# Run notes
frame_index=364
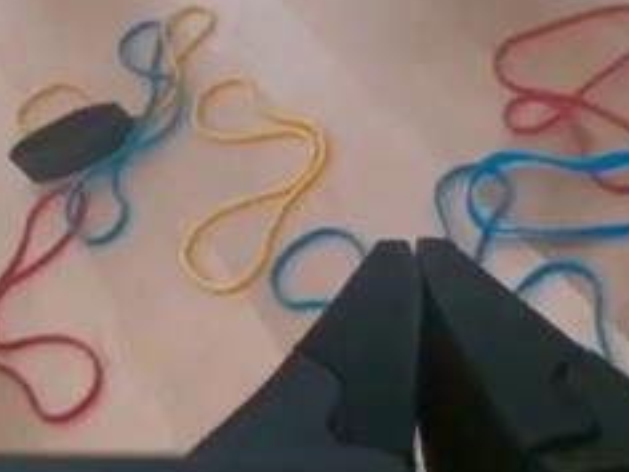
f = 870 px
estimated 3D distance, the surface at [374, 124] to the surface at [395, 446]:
305 mm.
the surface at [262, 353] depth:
321 mm.
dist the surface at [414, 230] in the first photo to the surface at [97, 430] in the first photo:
139 mm.
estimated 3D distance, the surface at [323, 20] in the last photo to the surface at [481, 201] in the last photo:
138 mm.
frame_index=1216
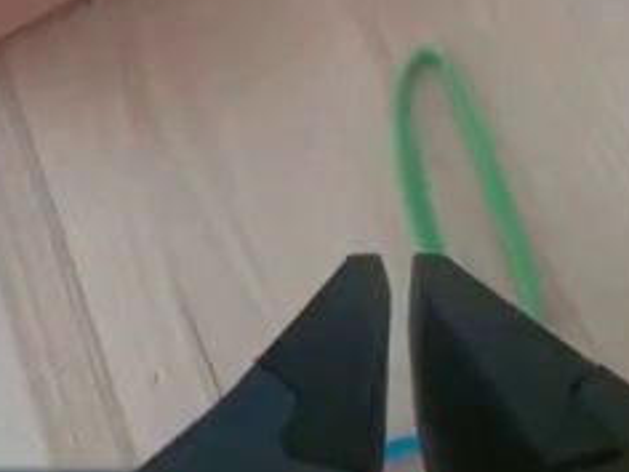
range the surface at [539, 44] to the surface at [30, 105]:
137 mm.
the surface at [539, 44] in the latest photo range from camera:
194 mm.
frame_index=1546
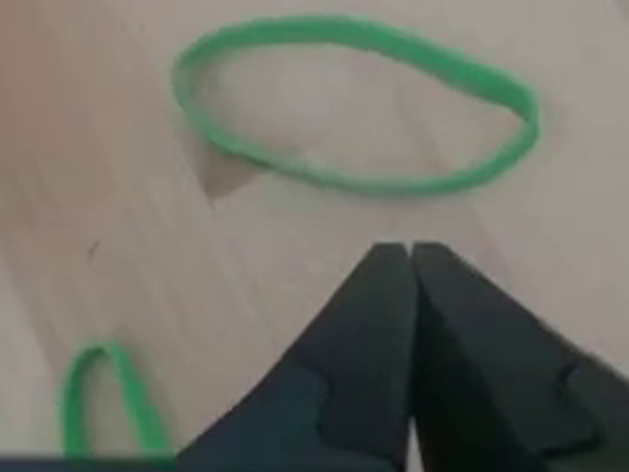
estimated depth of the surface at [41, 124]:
189 mm.
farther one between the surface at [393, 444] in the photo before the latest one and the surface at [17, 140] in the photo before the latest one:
The surface at [17, 140] in the photo before the latest one.
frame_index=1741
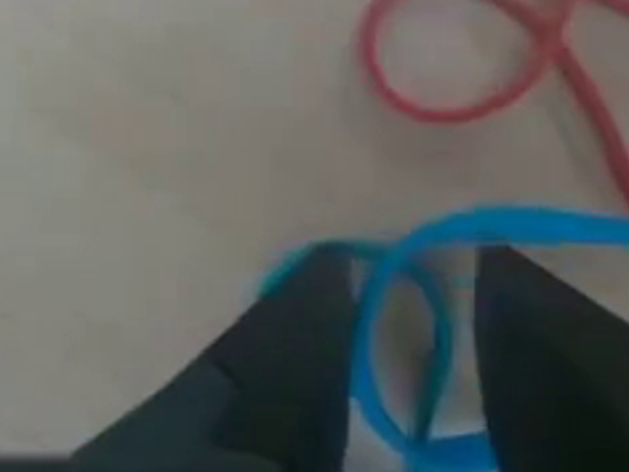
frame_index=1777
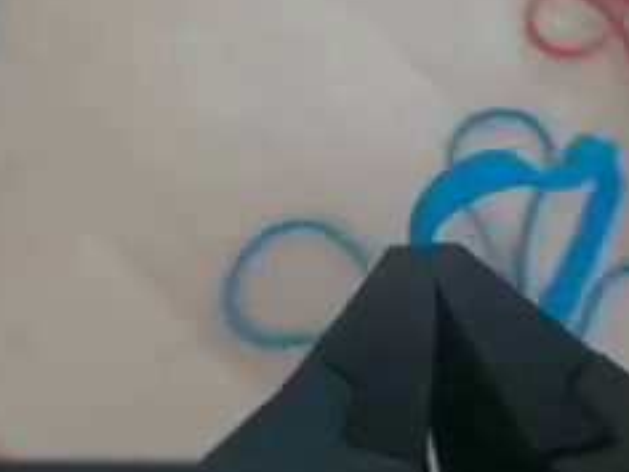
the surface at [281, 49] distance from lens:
234 mm.
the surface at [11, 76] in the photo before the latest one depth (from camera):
107 mm.
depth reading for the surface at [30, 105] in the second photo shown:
237 mm.
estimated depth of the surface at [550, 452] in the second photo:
66 mm.
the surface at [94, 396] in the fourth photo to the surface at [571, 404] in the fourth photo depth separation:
40 mm.
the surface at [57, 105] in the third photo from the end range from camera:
189 mm.
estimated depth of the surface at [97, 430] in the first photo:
329 mm.
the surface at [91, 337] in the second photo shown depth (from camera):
225 mm.
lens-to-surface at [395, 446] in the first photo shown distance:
64 mm.
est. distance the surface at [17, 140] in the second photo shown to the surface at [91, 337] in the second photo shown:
59 mm.
